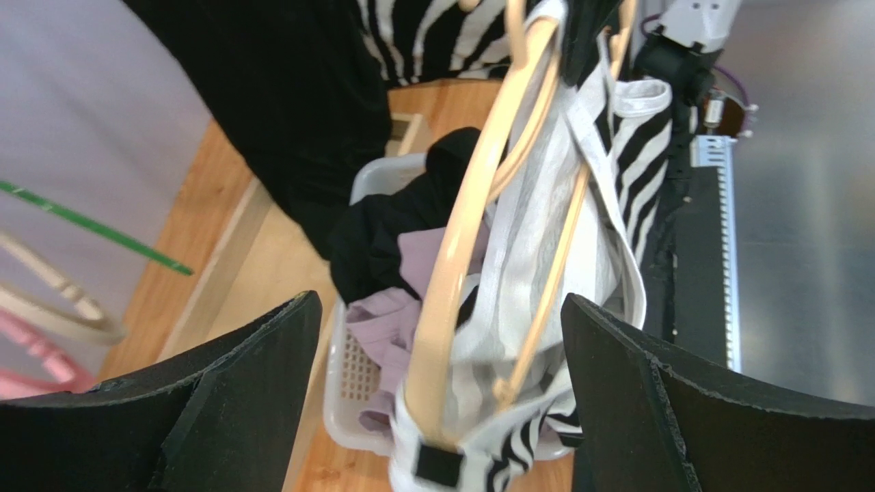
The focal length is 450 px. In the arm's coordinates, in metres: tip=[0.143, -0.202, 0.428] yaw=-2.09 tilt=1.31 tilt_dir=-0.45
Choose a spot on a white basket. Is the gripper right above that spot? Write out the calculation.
White basket: at (384, 176)
Going straight down, the gripper lands at: (452, 319)
Gap right in the image ≈ -0.163 m
Gap up in the image ≈ 0.280 m
Image right, in the arm's axes = (cos(yaw), sin(yaw)) = (cos(-2.09), sin(-2.09)) = (-0.496, -0.868)
Image up, in the arm's axes = (-sin(yaw), cos(yaw)) = (0.868, -0.496)
Move = gap right × image right + gap up × image up = -0.163 × (-0.496, -0.868) + 0.280 × (0.868, -0.496) = (0.324, 0.003) m
Goal = tip + move = (0.143, -0.202) + (0.324, 0.003) = (0.467, -0.199) m
Distance to move = √(0.324² + 0.003²) = 0.324 m
Lined up (within 0.02 m)? 0.324 ≥ 0.02, so no
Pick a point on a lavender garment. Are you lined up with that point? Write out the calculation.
Lavender garment: at (381, 315)
Going straight down, the gripper lands at: (452, 319)
Gap right in the image ≈ -0.153 m
Gap up in the image ≈ 0.094 m
Image right, in the arm's axes = (cos(yaw), sin(yaw)) = (cos(-2.09), sin(-2.09)) = (-0.496, -0.868)
Image up, in the arm's axes = (-sin(yaw), cos(yaw)) = (0.868, -0.496)
Move = gap right × image right + gap up × image up = -0.153 × (-0.496, -0.868) + 0.094 × (0.868, -0.496) = (0.157, 0.086) m
Goal = tip + move = (0.143, -0.202) + (0.157, 0.086) = (0.300, -0.116) m
Distance to move = √(0.157² + 0.086²) = 0.179 m
Lined up (within 0.02 m)? 0.179 ≥ 0.02, so no
